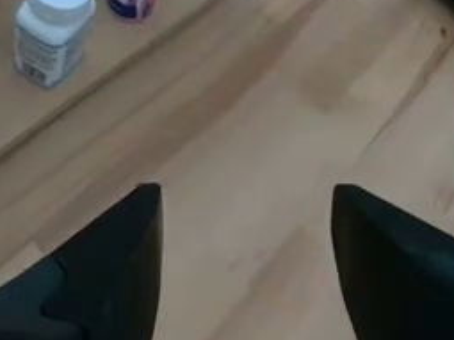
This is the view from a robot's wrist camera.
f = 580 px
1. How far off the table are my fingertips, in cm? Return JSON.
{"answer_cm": 31.3}
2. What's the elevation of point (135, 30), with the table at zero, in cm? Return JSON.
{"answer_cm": 4.3}
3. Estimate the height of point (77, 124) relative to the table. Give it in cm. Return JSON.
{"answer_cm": 0.0}
